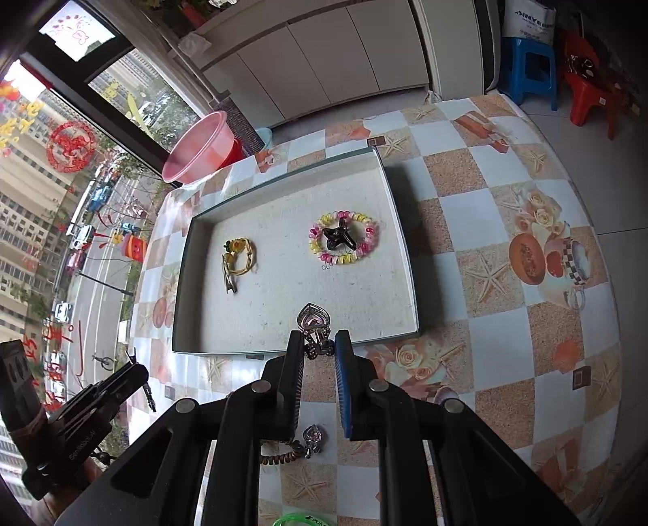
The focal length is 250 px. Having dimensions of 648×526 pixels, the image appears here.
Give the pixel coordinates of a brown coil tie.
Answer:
[280,457]

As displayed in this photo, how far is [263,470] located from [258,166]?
44.0 centimetres

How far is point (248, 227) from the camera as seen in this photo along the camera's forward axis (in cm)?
33.2

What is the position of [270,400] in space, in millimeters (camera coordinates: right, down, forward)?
(-15, 41, 74)

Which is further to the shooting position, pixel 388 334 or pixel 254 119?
pixel 254 119

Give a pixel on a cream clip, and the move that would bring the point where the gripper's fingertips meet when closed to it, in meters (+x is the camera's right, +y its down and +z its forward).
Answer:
[239, 254], offset (-0.105, -0.066, 0.191)

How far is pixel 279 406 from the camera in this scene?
0.071 metres

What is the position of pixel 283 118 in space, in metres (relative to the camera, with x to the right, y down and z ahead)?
(-0.200, -0.929, 1.240)

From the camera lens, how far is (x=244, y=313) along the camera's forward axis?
28.5 centimetres

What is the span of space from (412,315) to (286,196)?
22.1cm

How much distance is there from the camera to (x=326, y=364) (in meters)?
0.230

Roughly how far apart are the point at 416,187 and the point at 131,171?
1.296 meters

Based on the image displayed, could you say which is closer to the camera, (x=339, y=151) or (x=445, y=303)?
(x=445, y=303)

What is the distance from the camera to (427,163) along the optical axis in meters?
0.257

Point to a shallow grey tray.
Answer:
(395,228)

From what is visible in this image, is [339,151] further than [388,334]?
Yes

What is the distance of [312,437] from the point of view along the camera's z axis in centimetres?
20.4

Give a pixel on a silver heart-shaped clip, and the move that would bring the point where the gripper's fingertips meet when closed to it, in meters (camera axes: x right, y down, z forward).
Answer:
(314, 323), offset (-0.003, -0.012, -0.001)

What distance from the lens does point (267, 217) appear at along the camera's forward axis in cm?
32.4

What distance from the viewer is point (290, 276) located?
27.5 cm

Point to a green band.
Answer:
(304, 520)

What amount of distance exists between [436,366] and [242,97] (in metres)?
1.467
